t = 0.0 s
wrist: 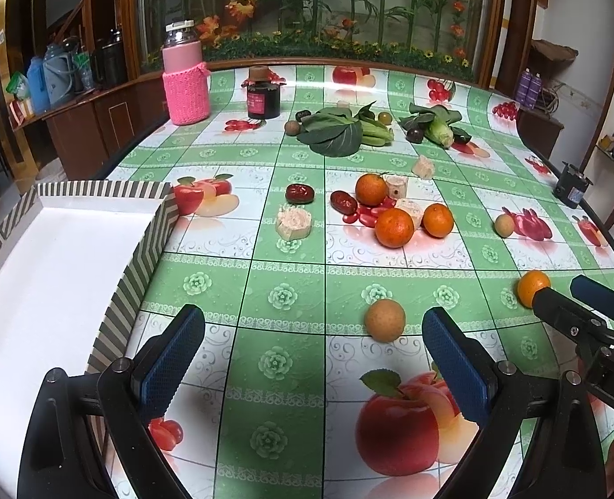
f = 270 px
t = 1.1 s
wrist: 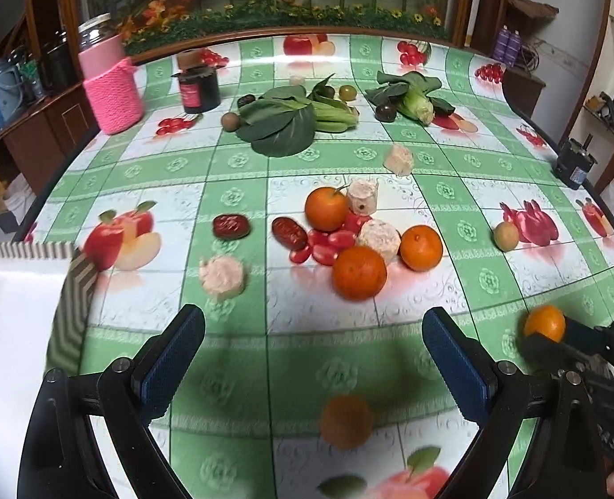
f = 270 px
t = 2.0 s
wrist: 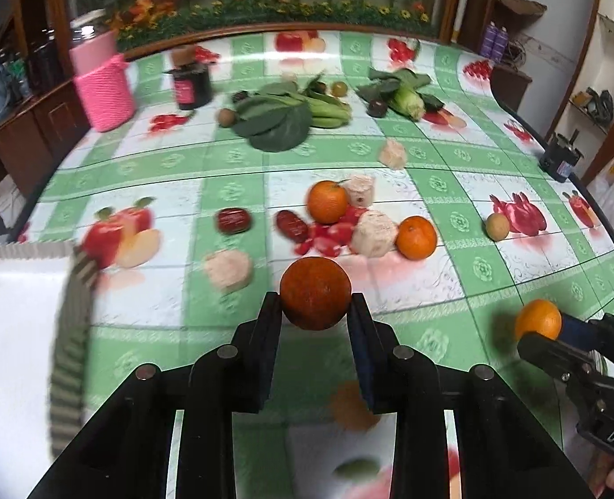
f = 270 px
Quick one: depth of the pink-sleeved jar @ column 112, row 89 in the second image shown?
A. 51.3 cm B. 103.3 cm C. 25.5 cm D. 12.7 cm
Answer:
C.
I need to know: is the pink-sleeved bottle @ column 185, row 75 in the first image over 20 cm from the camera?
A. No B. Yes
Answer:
B.
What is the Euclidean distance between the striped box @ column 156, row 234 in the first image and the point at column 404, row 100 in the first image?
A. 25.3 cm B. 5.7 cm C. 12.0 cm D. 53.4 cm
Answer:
D.
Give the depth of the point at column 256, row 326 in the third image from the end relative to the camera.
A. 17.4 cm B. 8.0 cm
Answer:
A.
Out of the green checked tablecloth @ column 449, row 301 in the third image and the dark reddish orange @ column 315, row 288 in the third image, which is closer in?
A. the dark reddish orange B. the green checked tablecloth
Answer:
A.
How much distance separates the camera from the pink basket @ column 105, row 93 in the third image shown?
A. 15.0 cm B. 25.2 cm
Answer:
B.
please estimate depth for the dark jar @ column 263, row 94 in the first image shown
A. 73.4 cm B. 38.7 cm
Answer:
B.
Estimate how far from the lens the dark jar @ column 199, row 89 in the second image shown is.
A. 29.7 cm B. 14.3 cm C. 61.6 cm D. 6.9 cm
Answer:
A.
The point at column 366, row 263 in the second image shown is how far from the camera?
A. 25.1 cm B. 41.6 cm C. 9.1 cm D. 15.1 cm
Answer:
D.
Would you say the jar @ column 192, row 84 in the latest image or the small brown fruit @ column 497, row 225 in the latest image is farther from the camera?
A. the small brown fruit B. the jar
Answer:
B.
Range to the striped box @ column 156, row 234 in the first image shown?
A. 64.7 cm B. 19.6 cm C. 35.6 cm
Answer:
B.
